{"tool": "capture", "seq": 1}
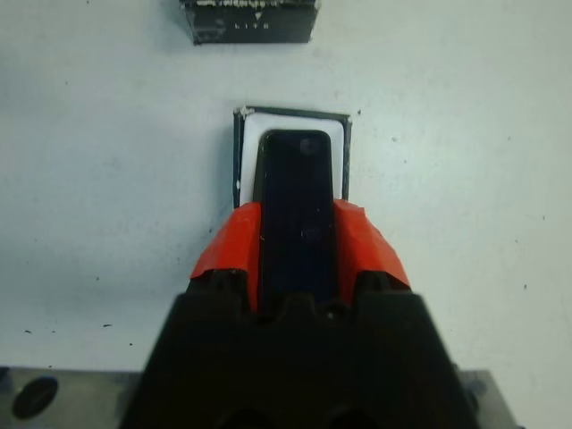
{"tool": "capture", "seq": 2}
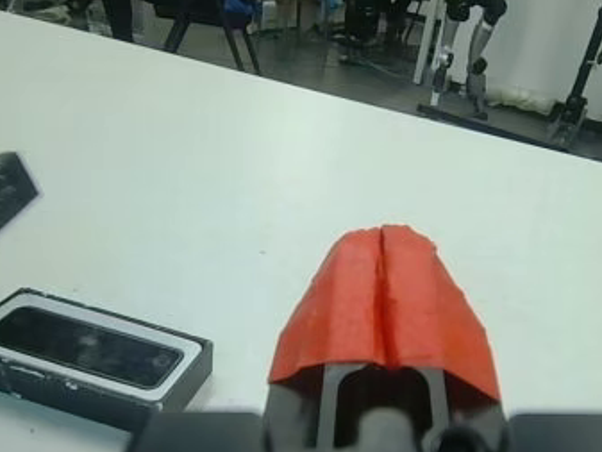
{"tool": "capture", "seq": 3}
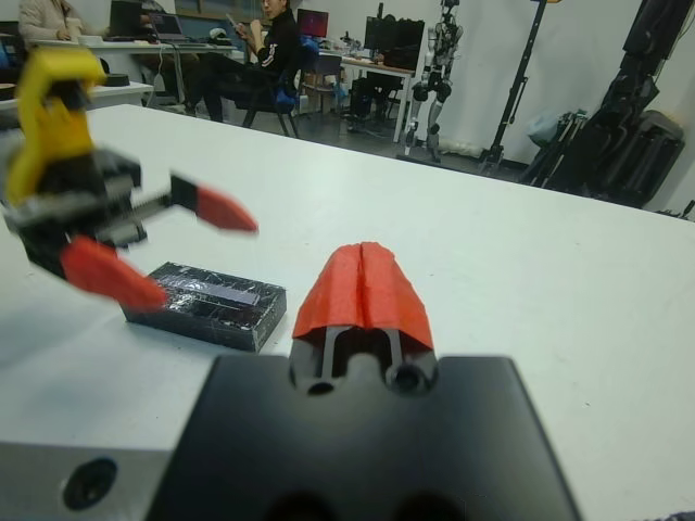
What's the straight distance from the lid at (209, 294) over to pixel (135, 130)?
59.6 centimeters

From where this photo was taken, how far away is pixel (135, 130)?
64.7 centimeters

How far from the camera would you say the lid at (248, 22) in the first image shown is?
11.0 centimeters

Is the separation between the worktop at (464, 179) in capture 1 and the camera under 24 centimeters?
yes

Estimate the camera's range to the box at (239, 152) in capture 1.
10.8 centimeters

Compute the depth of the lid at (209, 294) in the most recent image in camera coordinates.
26.2 centimeters

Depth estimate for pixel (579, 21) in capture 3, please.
248.7 centimeters

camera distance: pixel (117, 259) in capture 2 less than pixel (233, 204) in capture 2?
yes

